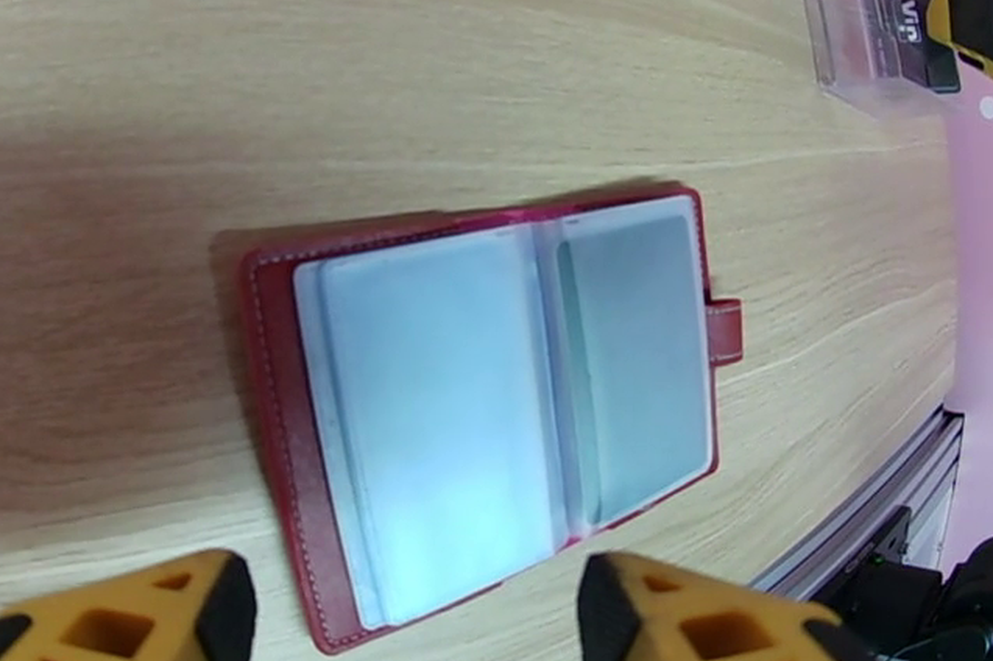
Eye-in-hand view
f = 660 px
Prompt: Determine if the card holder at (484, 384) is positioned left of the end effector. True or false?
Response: false

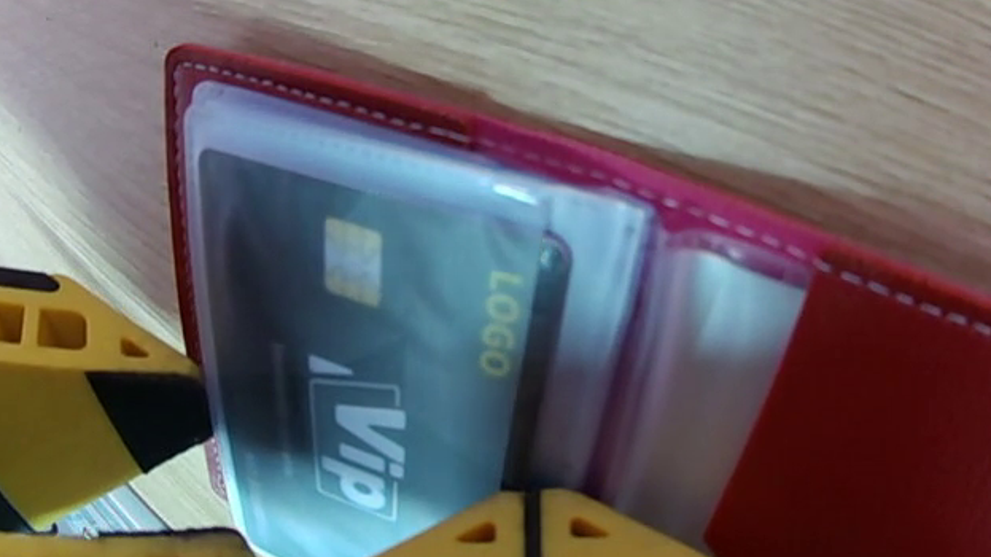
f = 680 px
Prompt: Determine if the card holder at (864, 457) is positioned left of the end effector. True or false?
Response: false

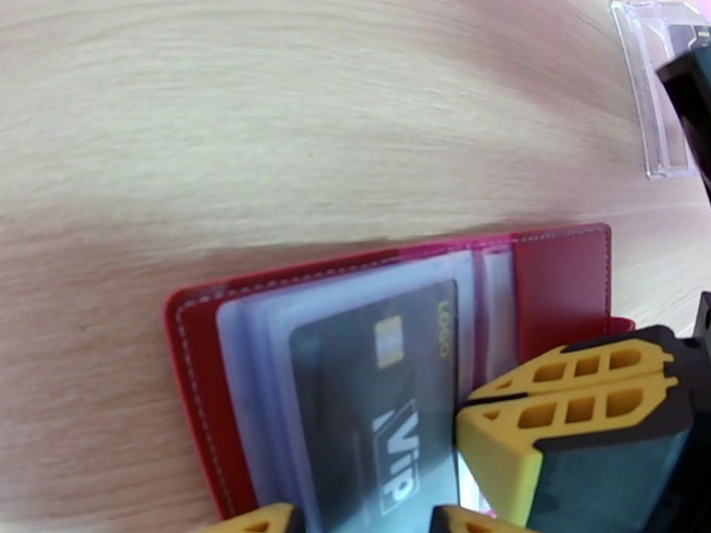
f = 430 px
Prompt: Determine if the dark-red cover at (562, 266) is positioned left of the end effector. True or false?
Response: false

